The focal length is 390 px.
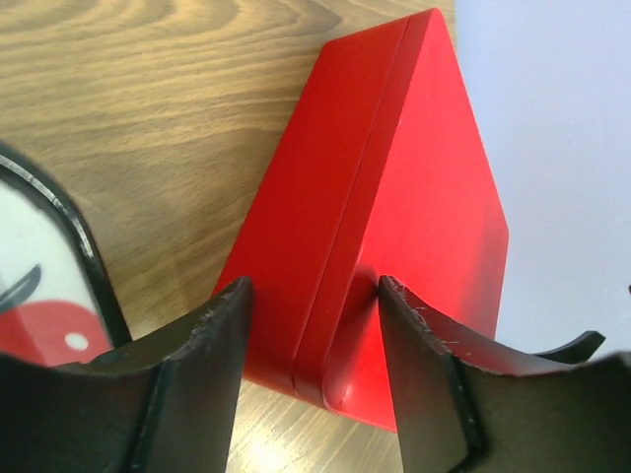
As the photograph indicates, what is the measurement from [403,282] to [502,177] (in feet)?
1.33

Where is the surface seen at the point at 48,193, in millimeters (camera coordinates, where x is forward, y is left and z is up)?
(102, 72, 12)

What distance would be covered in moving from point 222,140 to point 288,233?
0.170ft

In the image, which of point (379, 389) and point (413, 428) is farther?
point (379, 389)

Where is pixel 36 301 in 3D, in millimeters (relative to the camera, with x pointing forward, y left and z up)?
(109, 81, -18)

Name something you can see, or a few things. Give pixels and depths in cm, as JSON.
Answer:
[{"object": "red box", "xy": [414, 217], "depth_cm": 17.9}]

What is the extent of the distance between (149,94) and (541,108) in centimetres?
46.5

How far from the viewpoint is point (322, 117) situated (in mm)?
187

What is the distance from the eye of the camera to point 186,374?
7.7 cm

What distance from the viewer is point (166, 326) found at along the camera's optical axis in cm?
9.5

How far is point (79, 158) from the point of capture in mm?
123

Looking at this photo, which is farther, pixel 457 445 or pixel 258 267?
pixel 258 267

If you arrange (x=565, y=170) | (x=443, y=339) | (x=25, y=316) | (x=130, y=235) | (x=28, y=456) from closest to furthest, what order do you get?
(x=28, y=456) < (x=443, y=339) < (x=25, y=316) < (x=130, y=235) < (x=565, y=170)

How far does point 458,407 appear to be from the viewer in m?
0.07

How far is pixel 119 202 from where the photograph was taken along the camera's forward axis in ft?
0.44

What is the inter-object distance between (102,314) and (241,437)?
0.10 metres

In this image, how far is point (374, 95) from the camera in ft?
0.58

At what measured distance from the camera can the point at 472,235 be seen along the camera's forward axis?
0.26 m
